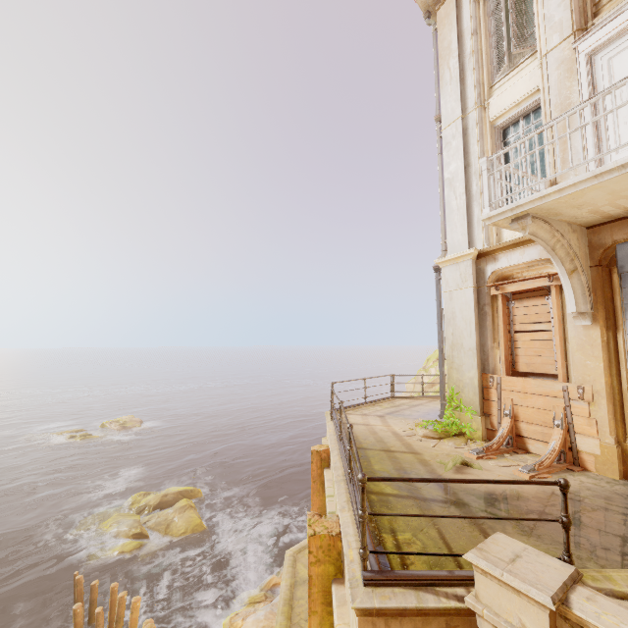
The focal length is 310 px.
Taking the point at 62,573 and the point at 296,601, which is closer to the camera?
the point at 296,601

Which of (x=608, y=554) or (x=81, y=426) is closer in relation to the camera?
(x=608, y=554)

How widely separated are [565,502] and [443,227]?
7688 mm

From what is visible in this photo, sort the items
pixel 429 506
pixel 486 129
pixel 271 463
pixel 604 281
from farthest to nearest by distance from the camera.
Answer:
pixel 271 463 > pixel 486 129 > pixel 604 281 > pixel 429 506

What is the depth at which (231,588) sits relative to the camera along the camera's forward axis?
47.8 feet

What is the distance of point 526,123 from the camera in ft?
24.9

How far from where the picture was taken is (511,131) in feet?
25.9

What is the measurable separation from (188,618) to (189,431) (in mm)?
30078

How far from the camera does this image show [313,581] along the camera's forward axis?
4.38 metres

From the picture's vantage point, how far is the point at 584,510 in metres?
4.48

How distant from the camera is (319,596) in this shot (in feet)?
14.3

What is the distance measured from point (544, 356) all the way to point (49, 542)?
2610 cm

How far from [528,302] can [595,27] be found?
5330 millimetres

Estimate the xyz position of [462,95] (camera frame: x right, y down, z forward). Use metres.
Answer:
(4.15, -6.09, 8.76)

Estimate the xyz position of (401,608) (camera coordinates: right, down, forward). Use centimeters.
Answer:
(80, 267, 284)

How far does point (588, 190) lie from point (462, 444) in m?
5.56

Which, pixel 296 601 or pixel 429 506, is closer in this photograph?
pixel 429 506

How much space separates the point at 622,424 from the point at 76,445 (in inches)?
1700

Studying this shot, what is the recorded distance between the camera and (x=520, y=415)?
6984mm

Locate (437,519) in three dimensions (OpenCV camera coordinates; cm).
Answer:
(168, 280, 427)

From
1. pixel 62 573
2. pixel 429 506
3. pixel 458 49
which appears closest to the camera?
pixel 429 506

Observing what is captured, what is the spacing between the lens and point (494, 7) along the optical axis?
8258mm

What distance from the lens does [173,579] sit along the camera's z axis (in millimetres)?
15133
